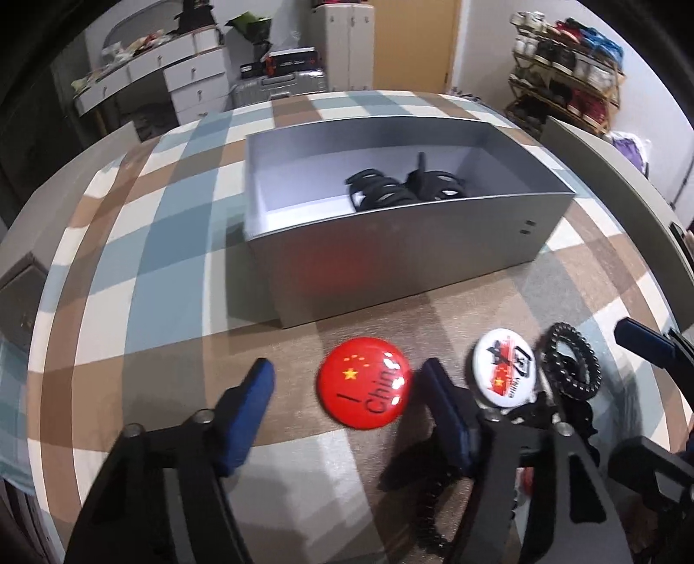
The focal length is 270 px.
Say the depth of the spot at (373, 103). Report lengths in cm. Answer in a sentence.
The spot at (373, 103) appears at a camera distance of 32.9 cm.

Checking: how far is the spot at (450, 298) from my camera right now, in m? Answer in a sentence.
Measured from the camera, the spot at (450, 298) is 0.145 m away.

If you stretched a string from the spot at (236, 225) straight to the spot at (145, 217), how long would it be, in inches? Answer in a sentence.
A straight line from the spot at (236, 225) to the spot at (145, 217) would be 4.6 in long.

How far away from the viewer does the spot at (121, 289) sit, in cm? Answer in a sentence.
The spot at (121, 289) appears at a camera distance of 14.9 cm.

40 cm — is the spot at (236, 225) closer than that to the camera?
Yes.

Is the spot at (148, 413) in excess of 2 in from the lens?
Yes.

